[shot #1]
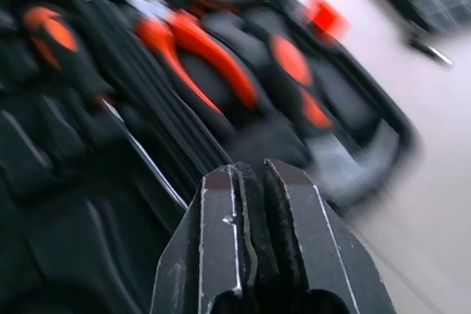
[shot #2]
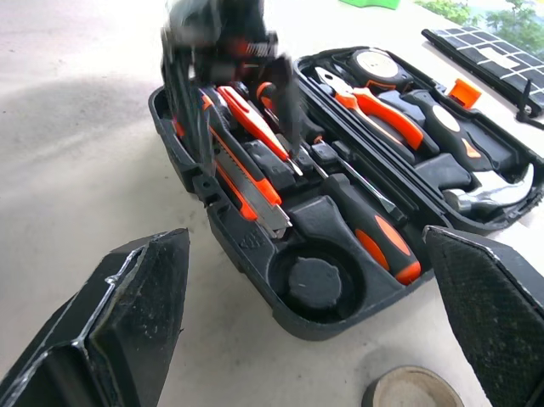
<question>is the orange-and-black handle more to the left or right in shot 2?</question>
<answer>right</answer>
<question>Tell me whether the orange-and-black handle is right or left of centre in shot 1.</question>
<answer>left</answer>
